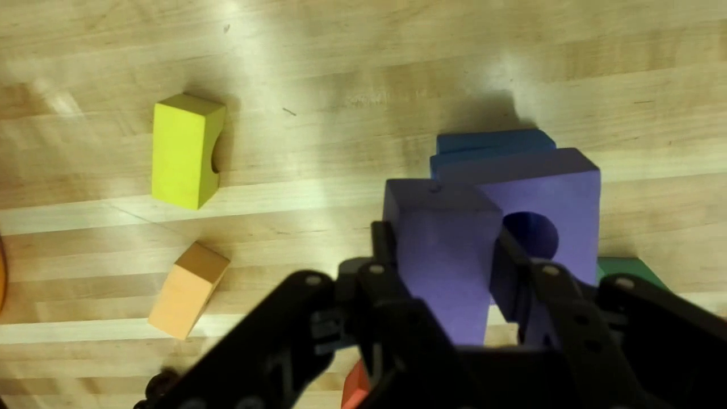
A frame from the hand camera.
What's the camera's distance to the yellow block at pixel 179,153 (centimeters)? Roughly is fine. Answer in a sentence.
The z-distance from the camera to the yellow block at pixel 179,153 is 30 centimeters.

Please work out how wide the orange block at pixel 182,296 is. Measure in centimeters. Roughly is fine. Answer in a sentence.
From the image, the width of the orange block at pixel 182,296 is estimated at 4 centimeters.

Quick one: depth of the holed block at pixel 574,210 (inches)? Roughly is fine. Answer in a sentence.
Seen from the camera, the holed block at pixel 574,210 lies at a depth of 8 inches.

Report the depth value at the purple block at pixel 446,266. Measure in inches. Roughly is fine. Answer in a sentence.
In this image, the depth of the purple block at pixel 446,266 is roughly 6 inches.

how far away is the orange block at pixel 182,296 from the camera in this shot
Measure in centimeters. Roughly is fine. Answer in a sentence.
Relative to the camera, the orange block at pixel 182,296 sits at a depth of 36 centimeters.

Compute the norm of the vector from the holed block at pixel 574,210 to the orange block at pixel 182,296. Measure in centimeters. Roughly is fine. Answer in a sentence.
A straight line from the holed block at pixel 574,210 to the orange block at pixel 182,296 would be 31 centimeters long.

